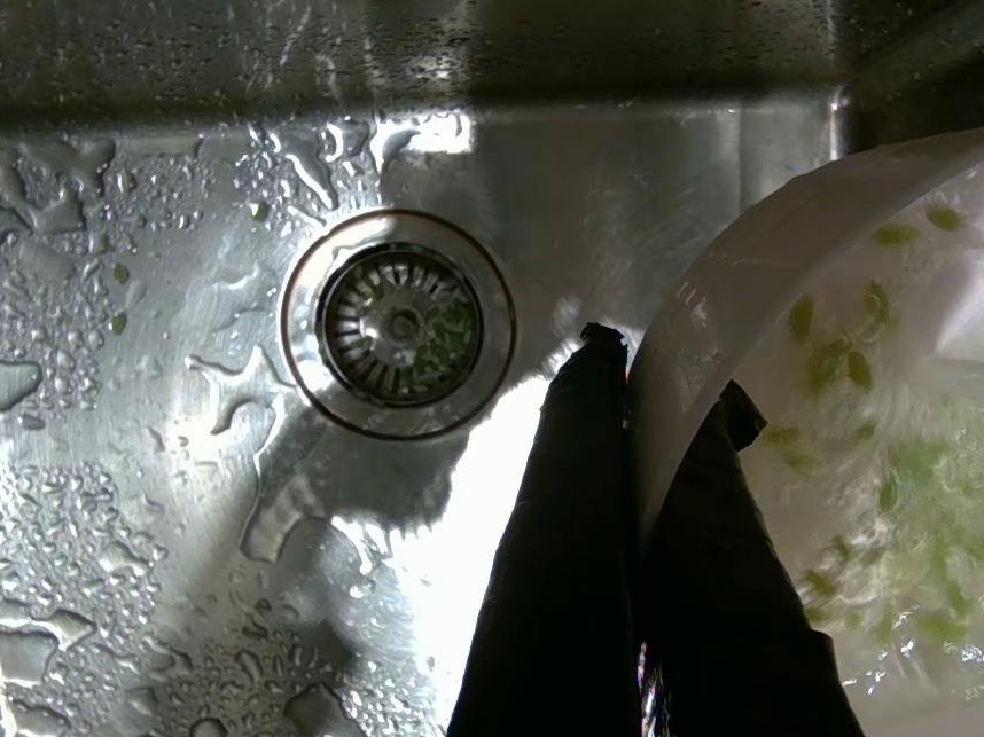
[request] Ignore everything else; how wide is the sink drain @ column 396, row 319, in centimeters?
[reply] About 12.0 centimetres, judging by the image.
[request] Tell me the distance from the camera to the sink drain @ column 396, row 319. [centimeters]
[reply] Estimated at 39.8 centimetres.
